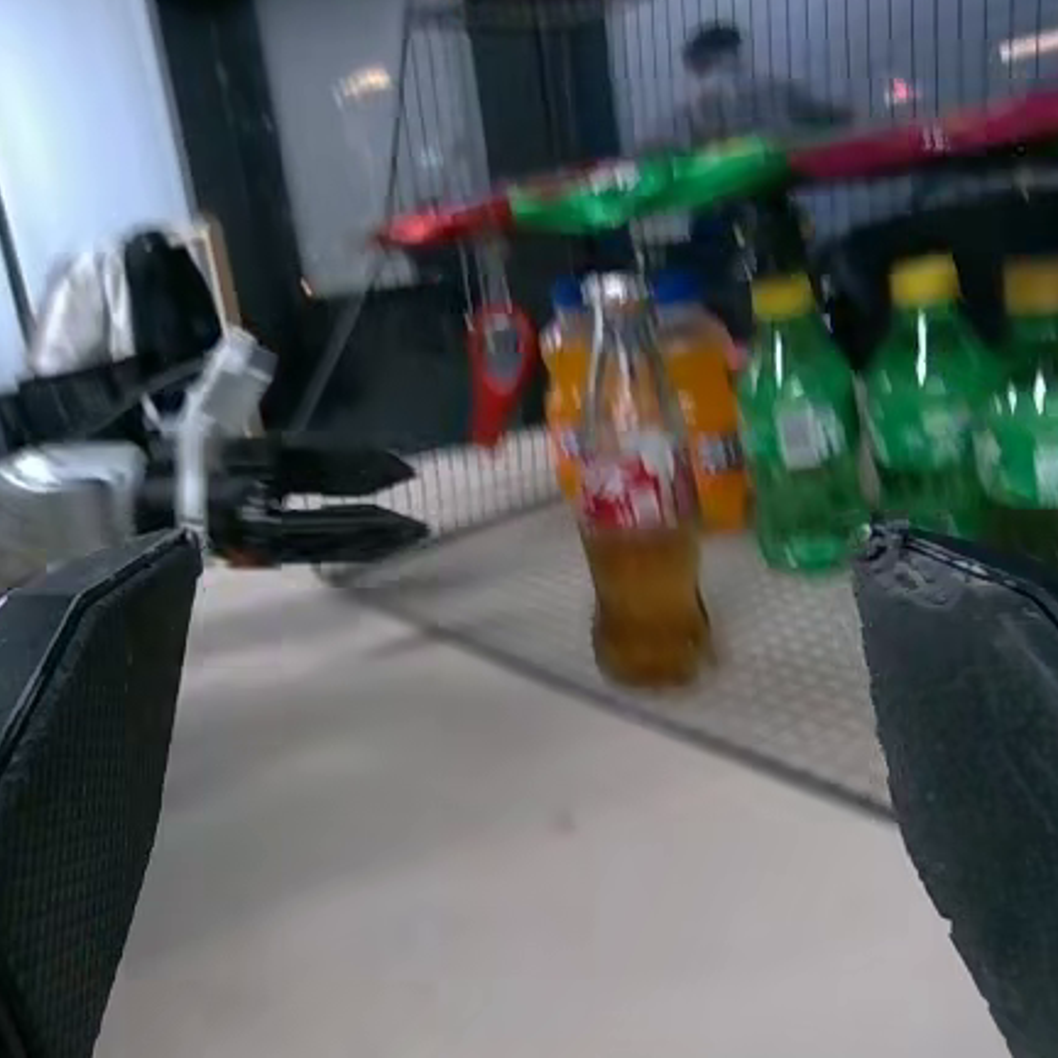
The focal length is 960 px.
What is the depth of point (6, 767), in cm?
6.3
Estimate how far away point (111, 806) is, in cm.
7.5
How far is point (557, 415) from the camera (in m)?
0.64
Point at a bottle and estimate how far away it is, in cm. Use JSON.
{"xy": [637, 476], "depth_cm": 39.2}
